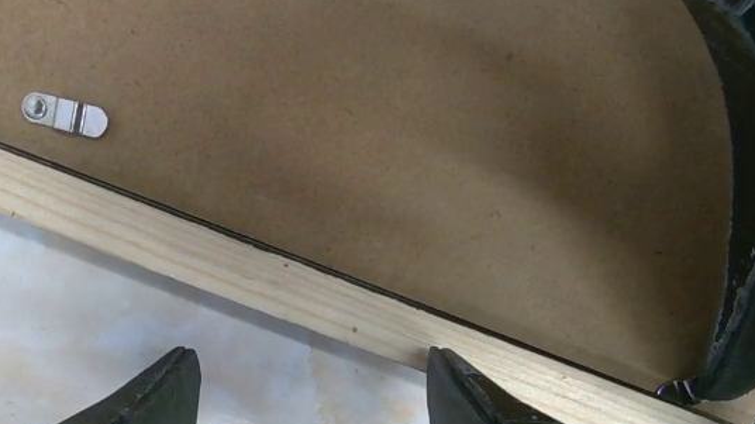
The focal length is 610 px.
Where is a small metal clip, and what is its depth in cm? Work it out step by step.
Position in the image: (75, 117)
Edge pixels: (22, 104), (107, 125)
Apparent size = √((107 - 22)² + (125 - 104)²) = 88 px
True size ≈ 2.3 cm
Distance from the camera = focal length × true size / apparent size = 610 × 2.3 / 88 = 15.9 cm
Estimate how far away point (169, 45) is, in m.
0.151
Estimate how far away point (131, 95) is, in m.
0.153
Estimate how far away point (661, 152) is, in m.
0.152
